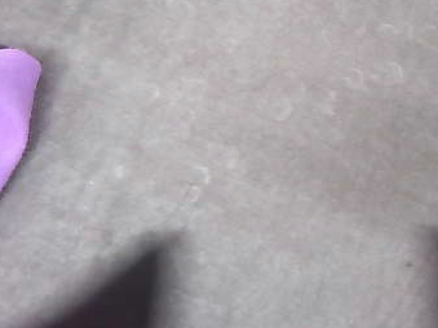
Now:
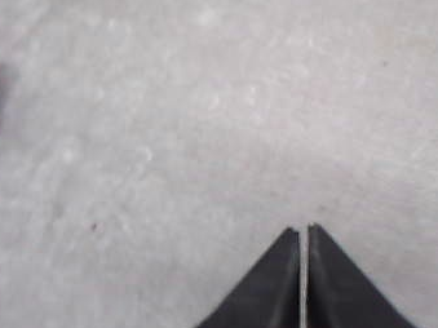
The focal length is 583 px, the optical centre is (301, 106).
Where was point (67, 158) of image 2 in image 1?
[118, 174]
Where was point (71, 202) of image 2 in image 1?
[120, 229]
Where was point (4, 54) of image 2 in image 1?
[53, 37]
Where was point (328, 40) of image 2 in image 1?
[434, 28]
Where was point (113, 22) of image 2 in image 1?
out of view
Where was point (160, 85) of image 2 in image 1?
[223, 85]
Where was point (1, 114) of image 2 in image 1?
[50, 114]
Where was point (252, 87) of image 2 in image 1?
[332, 91]
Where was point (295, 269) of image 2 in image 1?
on the gripper
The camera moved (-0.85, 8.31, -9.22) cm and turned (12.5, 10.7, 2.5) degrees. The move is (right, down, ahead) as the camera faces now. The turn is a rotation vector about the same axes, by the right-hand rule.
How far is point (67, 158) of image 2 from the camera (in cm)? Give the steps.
In image 1: (118, 174)
Lens distortion: small
Without the rotation = (118, 174) rotated by (-12.5, -10.7, -2.5) degrees = (-19, 333)
Disparity in y = 333 - 158 = 175 px
Pixels from centre = 333 - 106 = 227 px
Depth = (focal length × move down - pixels from centre × move ahead) / disparity = (583 × 8.31 - 227 × (-9.22)) / 175 = (4844.73 - (-2092.94)) / 175 = 6937.67 / 175 = 39.6 cm
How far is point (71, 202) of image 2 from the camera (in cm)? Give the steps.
In image 1: (120, 229)
Lens distortion: small
Without the rotation = (120, 229) rotated by (-12.5, -10.7, -2.5) degrees = (-20, 400)
Disparity in y = 400 - 202 = 198 px
Pixels from centre = 400 - 106 = 294 px
Depth = (focal length × move down - pixels from centre × move ahead) / disparity = (583 × 8.31 - 294 × (-9.22)) / 198 = (4844.73 - (-2710.68)) / 198 = 7555.41 / 198 = 38.2 cm
